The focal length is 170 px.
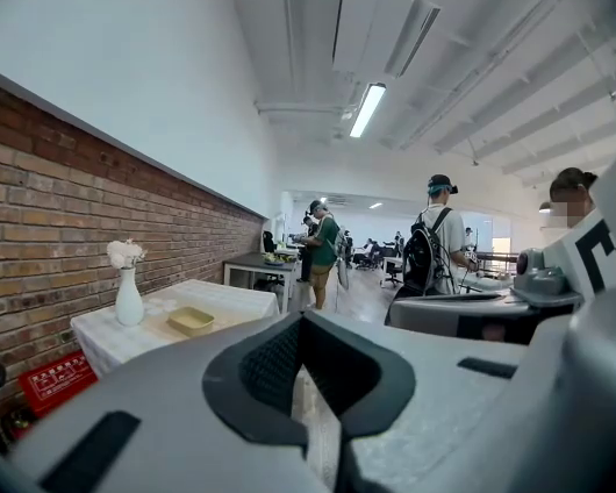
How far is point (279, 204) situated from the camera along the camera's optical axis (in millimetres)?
4195

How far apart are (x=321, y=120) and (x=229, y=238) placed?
2634mm

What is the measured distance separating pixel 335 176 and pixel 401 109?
1902 mm

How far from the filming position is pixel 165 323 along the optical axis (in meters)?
0.529

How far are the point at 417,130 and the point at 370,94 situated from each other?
81.35 inches

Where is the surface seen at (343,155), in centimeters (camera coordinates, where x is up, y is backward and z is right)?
(207.3, -366.1, 83.2)

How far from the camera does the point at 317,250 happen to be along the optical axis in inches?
95.47

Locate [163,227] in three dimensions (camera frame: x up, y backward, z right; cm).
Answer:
(10.7, -95.6, -96.0)

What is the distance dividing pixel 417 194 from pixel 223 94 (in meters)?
4.292

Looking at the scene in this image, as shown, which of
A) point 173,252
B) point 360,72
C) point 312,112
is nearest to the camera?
point 173,252

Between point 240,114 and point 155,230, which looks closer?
point 155,230

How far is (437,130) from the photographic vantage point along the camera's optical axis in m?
2.893

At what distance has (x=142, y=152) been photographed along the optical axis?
1.838 feet

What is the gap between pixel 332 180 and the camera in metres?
3.734

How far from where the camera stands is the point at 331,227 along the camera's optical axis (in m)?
2.436

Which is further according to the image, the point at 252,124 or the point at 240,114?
the point at 252,124

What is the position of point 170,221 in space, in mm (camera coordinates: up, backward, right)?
(155, -1015, -956)

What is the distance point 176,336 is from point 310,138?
4.122 metres

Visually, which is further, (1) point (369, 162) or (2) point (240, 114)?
(1) point (369, 162)

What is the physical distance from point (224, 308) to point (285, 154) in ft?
12.397

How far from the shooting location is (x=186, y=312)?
0.620 metres

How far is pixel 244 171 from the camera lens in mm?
1934

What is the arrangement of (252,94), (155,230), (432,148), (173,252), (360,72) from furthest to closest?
(432,148) → (252,94) → (360,72) → (173,252) → (155,230)
